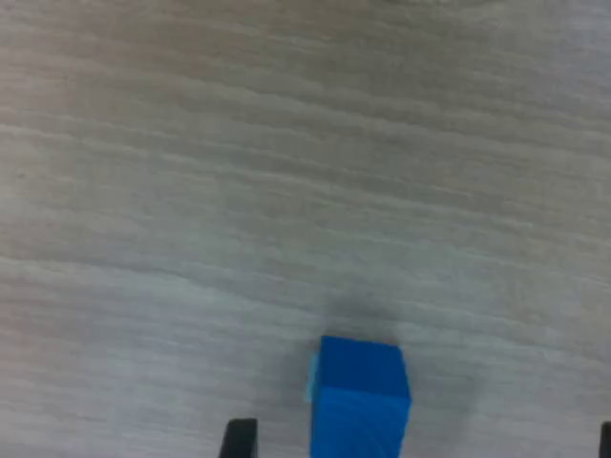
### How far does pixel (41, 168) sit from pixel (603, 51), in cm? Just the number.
15.2

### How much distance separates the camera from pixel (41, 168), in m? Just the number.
0.166

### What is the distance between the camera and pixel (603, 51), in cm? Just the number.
14.7

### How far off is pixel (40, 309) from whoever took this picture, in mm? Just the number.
184

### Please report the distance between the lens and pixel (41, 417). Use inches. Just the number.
7.9

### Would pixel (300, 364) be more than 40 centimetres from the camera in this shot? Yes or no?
no

